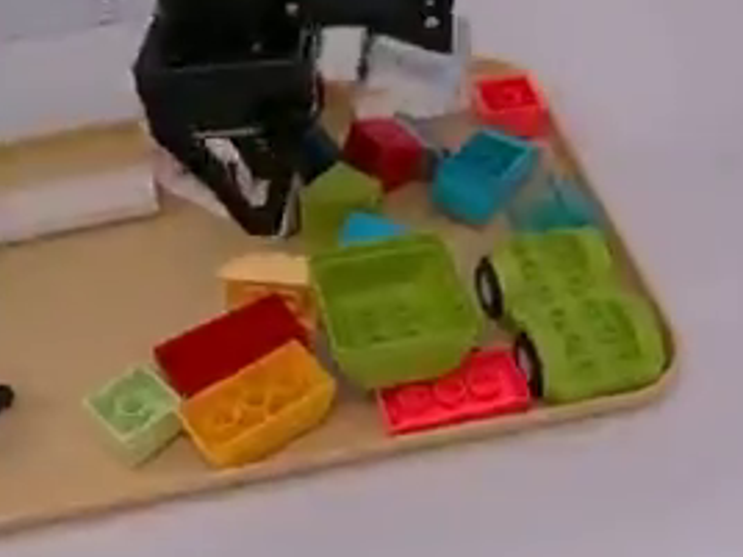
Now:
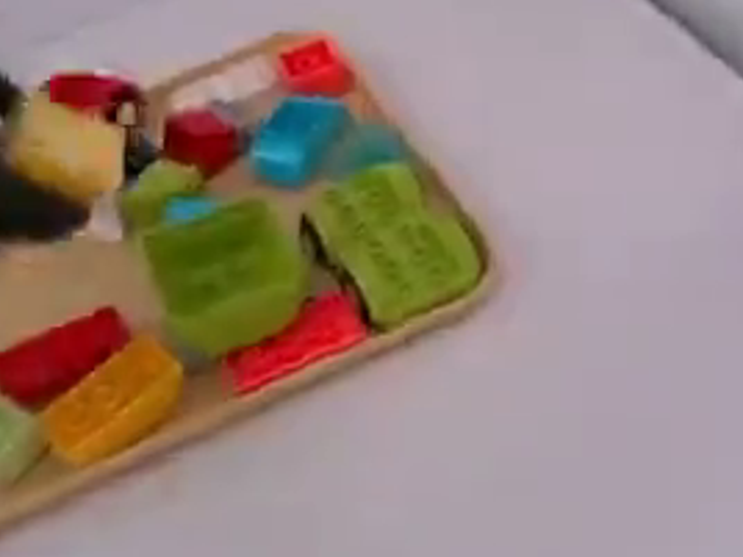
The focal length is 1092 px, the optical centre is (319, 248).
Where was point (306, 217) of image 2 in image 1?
[486, 263]
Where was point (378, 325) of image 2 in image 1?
[548, 398]
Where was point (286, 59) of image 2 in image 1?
[484, 88]
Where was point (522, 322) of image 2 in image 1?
[695, 430]
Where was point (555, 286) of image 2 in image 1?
[735, 400]
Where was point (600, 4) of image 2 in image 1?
out of view
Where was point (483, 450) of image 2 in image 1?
out of view
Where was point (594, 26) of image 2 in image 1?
out of view
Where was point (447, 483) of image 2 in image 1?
out of view
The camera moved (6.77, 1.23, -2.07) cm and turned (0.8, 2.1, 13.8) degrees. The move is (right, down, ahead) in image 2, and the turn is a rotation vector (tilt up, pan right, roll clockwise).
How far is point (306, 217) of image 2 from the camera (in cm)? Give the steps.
Match in image 1: (486, 263)
Lens distortion: small
Without the rotation = (486, 263) rotated by (-0.8, -2.1, -13.8) degrees = (446, 243)
Shift in x = 446 - 306 = 140 px
Pixels from centre = 446 - 319 = 127 px
Depth = (focal length * move right - pixels from centre * move ahead) / shift = (1092 * 6.77 - 127 * (-2.07)) / 140 = (7392.84 - (-262.89)) / 140 = 7655.73 / 140 = 54.7 cm
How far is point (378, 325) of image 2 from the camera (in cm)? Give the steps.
Match in image 1: (548, 398)
Lens distortion: small
Without the rotation = (548, 398) rotated by (-0.8, -2.1, -13.8) degrees = (538, 358)
Shift in x = 538 - 378 = 160 px
Pixels from centre = 538 - 319 = 219 px
Depth = (focal length * move right - pixels from centre * move ahead) / shift = (1092 * 6.77 - 219 * (-2.07)) / 160 = (7392.84 - (-453.33)) / 160 = 7846.17 / 160 = 49.0 cm
